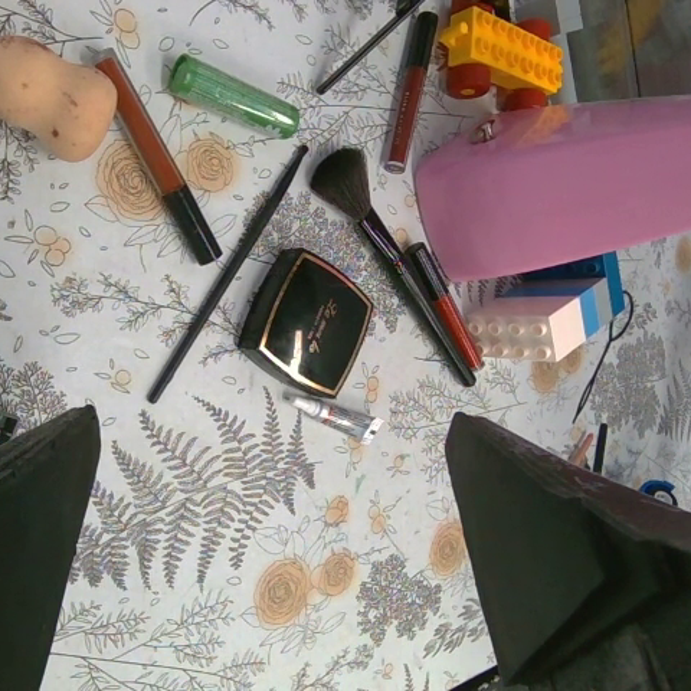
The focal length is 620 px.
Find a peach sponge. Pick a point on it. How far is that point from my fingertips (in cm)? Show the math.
Where the fingertips would meet: pixel (273, 430), depth ≈ 14.9 cm
Peach sponge: pixel (43, 94), depth ≈ 23.2 cm
Forward = object depth − fingertip depth = 23.2 − 14.9 = 8.3 cm
Right of the fingertips ≈ -8.8 cm
Down from the fingertips ≈ -11.6 cm
Total distance = √(forward² + right² + down²) = √(8.3² + (-8.8)² + (-11.6)²) = 16.8 cm
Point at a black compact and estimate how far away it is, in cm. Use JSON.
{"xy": [307, 320], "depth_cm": 32.9}
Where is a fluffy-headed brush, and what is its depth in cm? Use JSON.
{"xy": [389, 252], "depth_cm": 37.2}
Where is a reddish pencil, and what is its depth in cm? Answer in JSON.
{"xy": [156, 151], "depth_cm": 28.2}
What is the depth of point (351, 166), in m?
0.346
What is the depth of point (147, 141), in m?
0.280
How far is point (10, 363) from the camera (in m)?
0.261
